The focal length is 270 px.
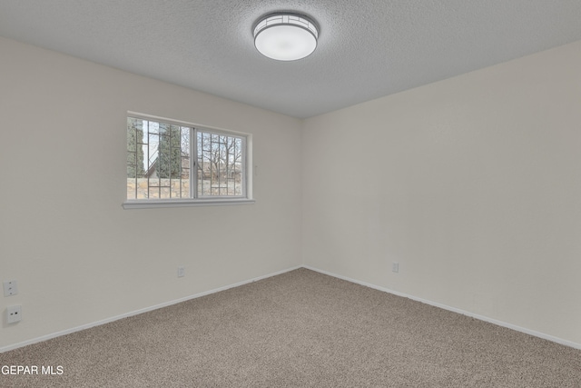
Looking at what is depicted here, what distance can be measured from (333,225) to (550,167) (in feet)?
7.46

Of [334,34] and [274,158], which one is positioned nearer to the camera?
[334,34]

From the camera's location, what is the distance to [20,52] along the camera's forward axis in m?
2.01

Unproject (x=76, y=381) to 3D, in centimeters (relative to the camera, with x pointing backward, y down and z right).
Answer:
(-168, 116, -133)

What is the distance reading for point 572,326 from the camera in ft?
6.75

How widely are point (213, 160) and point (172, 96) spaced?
0.83 metres

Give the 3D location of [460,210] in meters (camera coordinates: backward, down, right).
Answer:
(-2.61, 0.16, 1.64)

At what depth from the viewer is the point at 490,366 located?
1.83 meters

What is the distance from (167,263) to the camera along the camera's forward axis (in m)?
2.80

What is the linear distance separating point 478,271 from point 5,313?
3867 mm

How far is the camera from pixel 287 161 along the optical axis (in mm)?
3961

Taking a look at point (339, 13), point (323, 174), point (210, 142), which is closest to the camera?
point (339, 13)

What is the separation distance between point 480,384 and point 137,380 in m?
2.12

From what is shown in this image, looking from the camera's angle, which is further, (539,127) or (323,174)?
(323,174)

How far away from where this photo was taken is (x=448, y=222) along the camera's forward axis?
270 cm

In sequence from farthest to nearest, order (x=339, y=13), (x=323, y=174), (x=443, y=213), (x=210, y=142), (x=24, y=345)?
(x=323, y=174) > (x=210, y=142) > (x=443, y=213) > (x=24, y=345) > (x=339, y=13)

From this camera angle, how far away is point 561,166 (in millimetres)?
2078

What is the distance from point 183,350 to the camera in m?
2.01

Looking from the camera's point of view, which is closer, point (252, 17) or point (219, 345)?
point (252, 17)

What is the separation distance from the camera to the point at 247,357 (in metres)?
1.93

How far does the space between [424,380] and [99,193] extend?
2862 millimetres

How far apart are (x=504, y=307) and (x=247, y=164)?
3.06m

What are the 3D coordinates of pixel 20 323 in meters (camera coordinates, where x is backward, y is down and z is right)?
(-2.03, 0.98, -2.03)
